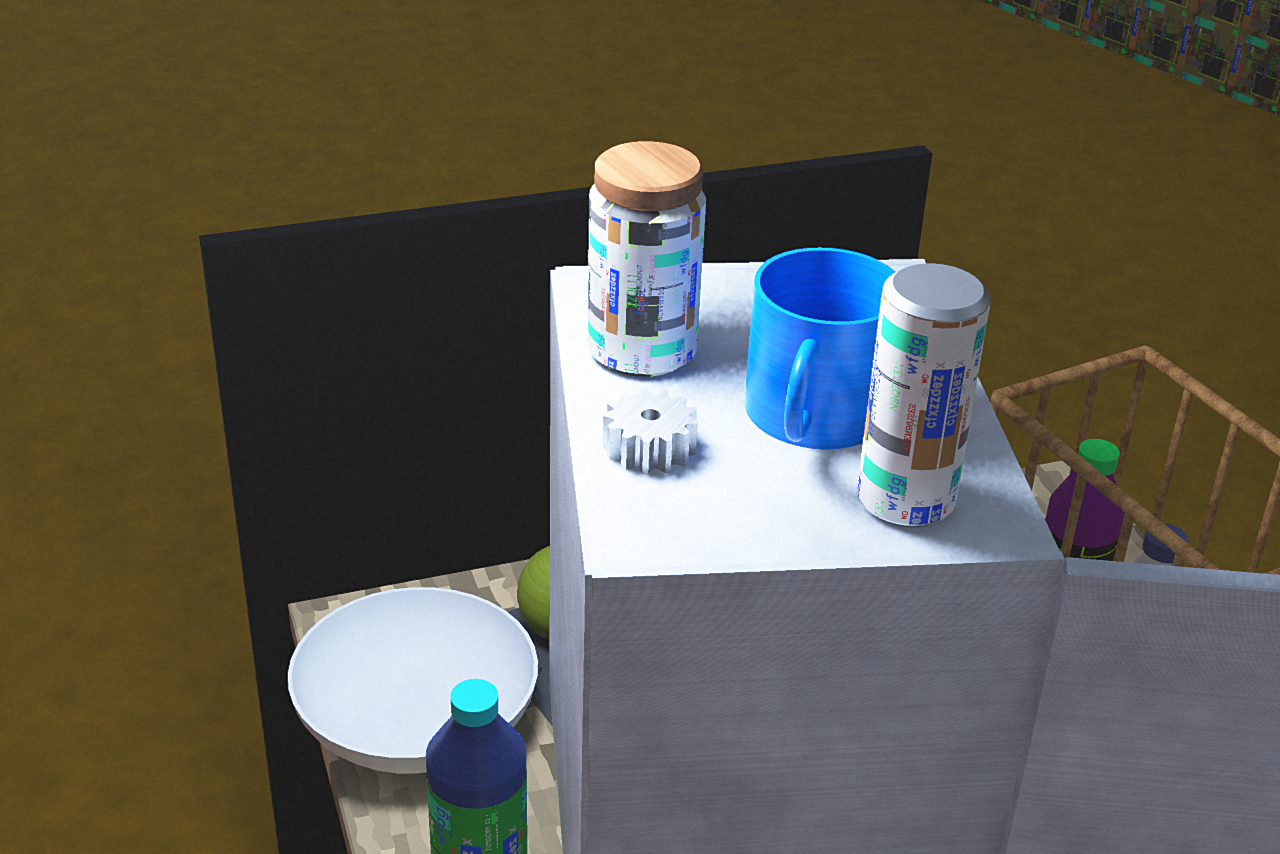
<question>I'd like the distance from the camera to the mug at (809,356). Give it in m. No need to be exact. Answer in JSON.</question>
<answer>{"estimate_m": 0.9}</answer>
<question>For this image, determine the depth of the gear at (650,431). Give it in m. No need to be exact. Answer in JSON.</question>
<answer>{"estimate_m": 0.9}</answer>
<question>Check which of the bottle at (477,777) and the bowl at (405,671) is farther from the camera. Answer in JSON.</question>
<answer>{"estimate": "bowl"}</answer>
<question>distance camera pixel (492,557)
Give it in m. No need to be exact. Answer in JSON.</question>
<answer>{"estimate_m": 1.9}</answer>
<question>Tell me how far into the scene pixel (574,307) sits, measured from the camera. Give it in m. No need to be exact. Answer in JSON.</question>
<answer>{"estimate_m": 1.1}</answer>
